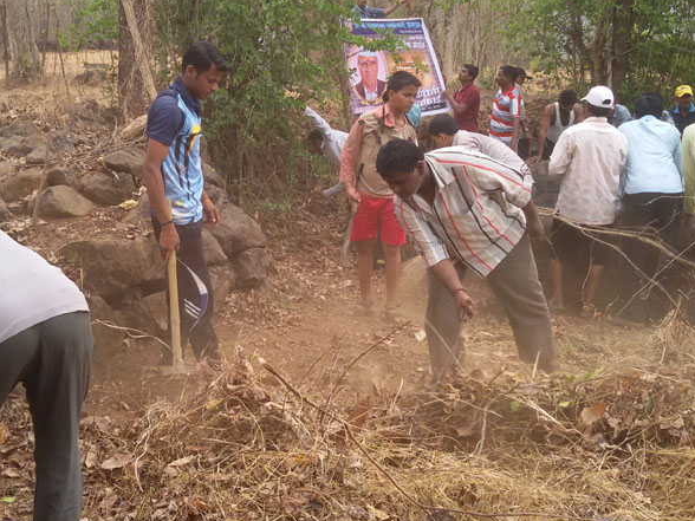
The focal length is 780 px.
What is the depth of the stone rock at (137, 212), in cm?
609.4
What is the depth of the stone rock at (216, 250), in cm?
635.5
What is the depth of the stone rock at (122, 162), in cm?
680.1
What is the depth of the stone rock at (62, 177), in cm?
644.5
